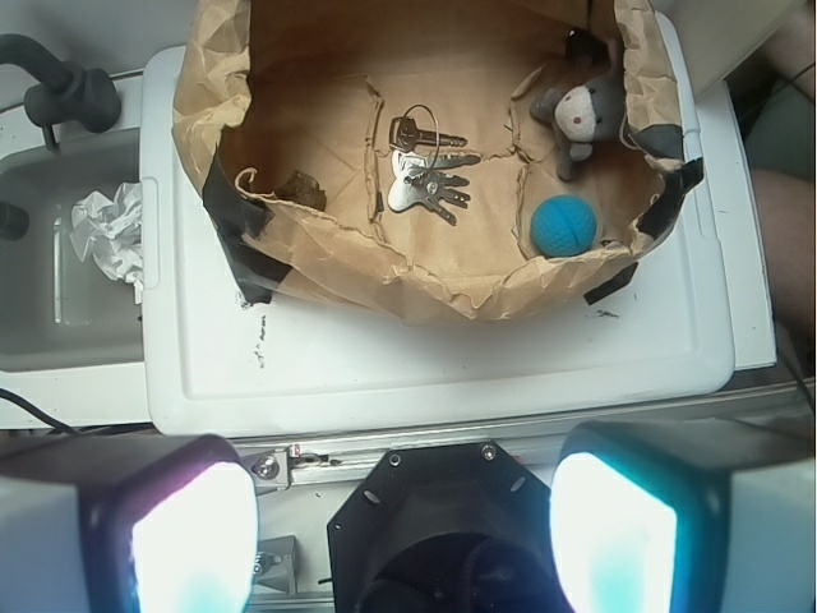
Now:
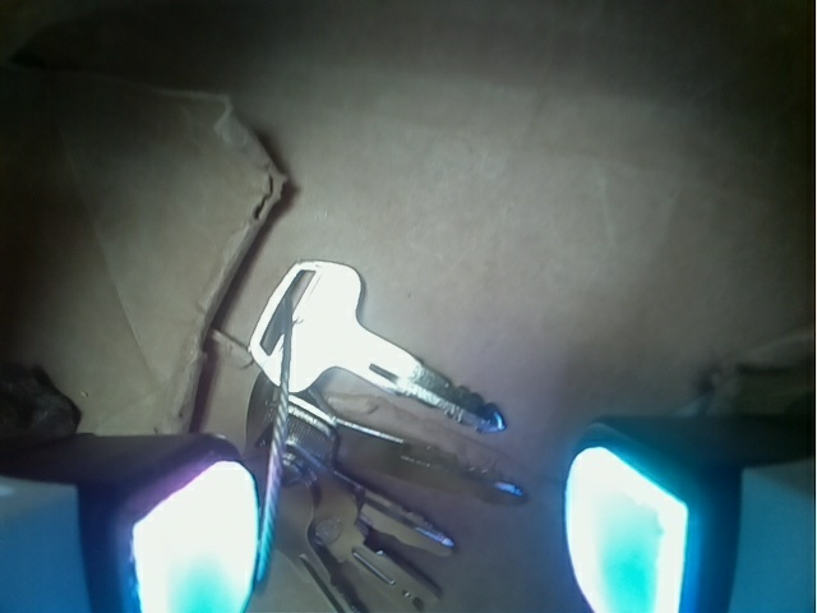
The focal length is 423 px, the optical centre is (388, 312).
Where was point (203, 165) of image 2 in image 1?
[348, 101]
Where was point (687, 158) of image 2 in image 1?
[484, 64]
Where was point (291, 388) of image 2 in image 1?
[404, 155]
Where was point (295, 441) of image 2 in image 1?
[411, 169]
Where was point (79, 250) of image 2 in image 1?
[305, 143]
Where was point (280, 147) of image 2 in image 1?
[373, 90]
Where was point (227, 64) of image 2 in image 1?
[346, 70]
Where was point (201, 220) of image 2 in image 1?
[354, 118]
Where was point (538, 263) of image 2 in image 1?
[459, 99]
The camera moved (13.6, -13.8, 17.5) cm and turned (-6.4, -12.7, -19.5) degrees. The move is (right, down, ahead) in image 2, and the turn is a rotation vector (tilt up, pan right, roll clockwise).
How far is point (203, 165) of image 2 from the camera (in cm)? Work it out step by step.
Match in image 1: (348, 101)
Lens distortion: small
With the camera's turn undone = (348, 101) rotated by (6.4, 12.7, 19.5) degrees = (529, 48)
Parallax in x = 529 - 203 = 326 px
Pixels from centre = 529 - 388 = 141 px
Depth = (focal length × move right - pixels from centre × move ahead) / parallax = (423 × 13.6 - 141 × 17.5) / 326 = (5752.8 - 2467.5) / 326 = 3285.3 / 326 = 10.1 cm
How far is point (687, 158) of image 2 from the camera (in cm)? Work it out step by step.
Match in image 1: (484, 64)
Lens distortion: too large to triangulate
Depth ≈ 7.4 cm
